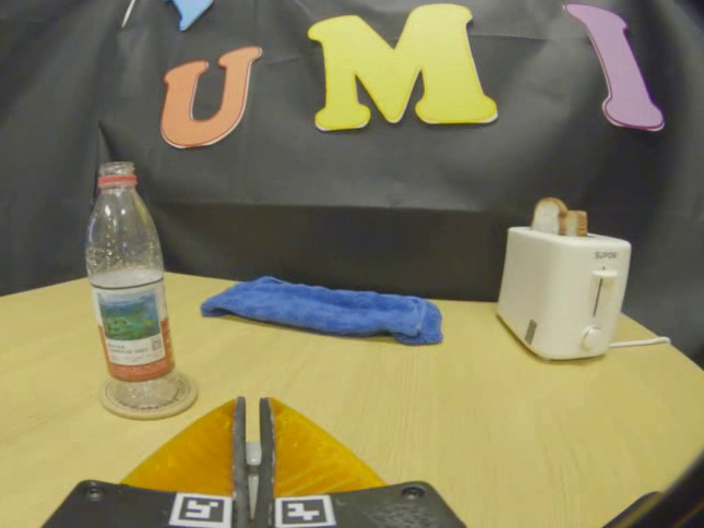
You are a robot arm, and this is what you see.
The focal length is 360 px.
Query: How far would I have to move to get from the point at (120, 57) to the point at (310, 58) in a straight line in inches? No need to be exact.
Result: around 32 inches
Query: How far would I have to move to get from the point at (515, 243) to the point at (172, 200) in a straight line in inches? No need to be exact.
Result: around 31 inches
Query: How far would I have to move to get from the point at (272, 33) to the point at (336, 433) in a straight line in inches? No need to be exact.
Result: around 35 inches
Query: Which object has the greater depth, the point at (172, 200) or the point at (515, 243)?
Result: the point at (172, 200)
Query: What depth does the camera see the point at (120, 57) at in inches? No need to be exact.
Result: around 32 inches
Query: Okay, the point at (202, 30) versus the point at (336, 433): which one's closer to the camera?
Result: the point at (336, 433)
